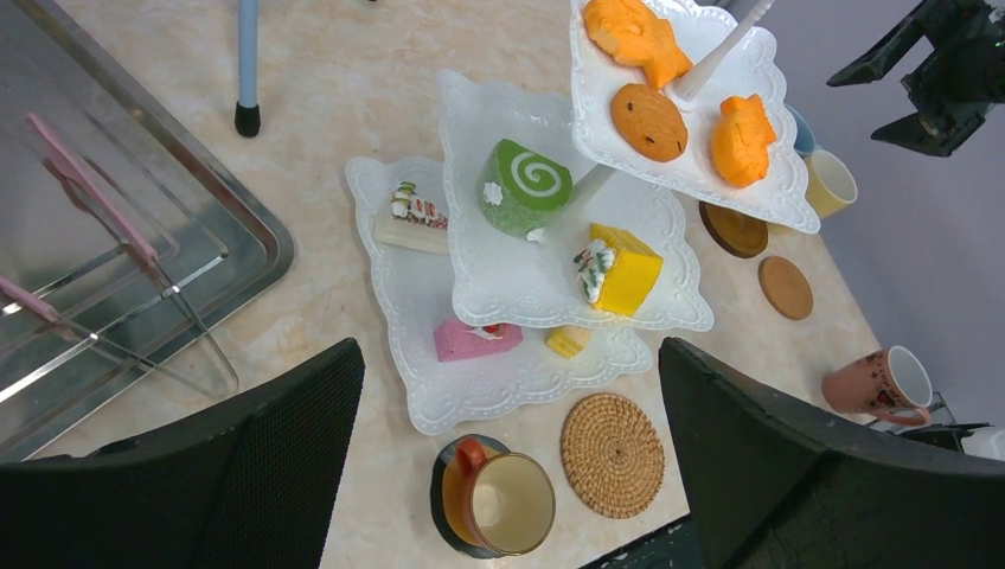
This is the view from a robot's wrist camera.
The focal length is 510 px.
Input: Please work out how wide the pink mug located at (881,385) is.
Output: 7.3 cm
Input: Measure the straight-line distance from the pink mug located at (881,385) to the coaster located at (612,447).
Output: 32.9 cm
